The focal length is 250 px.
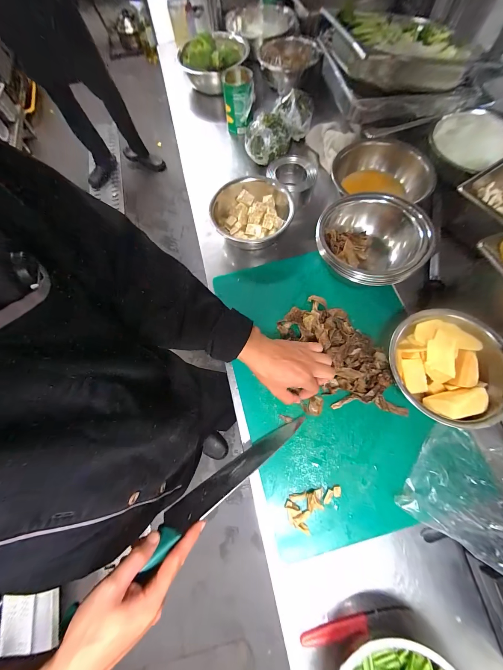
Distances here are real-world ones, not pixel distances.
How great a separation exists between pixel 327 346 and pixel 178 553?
0.35 m

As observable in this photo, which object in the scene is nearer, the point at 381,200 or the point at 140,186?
the point at 381,200

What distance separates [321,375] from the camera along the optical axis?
382 millimetres

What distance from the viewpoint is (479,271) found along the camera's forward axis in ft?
1.62

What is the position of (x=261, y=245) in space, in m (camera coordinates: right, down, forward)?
(0.023, -0.204, 0.555)

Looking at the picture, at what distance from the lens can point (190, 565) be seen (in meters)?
1.04

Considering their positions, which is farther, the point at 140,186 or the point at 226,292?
the point at 140,186

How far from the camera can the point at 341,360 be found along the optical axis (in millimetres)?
416

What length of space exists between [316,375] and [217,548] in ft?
3.65

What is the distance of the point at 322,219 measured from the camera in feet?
1.58

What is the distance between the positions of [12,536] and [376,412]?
1.491ft

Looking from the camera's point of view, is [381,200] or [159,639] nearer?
[381,200]

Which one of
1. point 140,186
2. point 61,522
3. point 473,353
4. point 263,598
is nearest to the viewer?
point 61,522

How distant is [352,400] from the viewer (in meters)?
0.41

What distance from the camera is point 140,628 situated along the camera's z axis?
9.78 inches

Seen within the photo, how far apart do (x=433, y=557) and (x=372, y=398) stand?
240 mm

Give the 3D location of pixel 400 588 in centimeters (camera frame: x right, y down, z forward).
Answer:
(21.4, 36.4, 35.2)

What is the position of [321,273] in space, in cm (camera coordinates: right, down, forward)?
(13.8, -12.2, 48.8)

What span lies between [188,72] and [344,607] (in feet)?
4.05

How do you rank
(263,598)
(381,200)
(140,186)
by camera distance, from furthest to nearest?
1. (140,186)
2. (263,598)
3. (381,200)

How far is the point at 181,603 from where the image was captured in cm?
101.3

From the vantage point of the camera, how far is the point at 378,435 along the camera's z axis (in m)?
0.40

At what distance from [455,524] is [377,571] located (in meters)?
0.14
